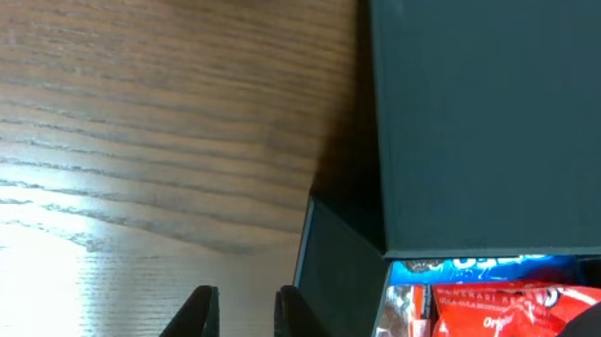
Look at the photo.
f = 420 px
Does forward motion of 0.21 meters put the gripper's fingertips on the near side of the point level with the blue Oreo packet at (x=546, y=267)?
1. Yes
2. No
2
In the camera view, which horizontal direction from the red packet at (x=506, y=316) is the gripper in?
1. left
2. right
1
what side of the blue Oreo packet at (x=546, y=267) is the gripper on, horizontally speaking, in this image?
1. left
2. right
1
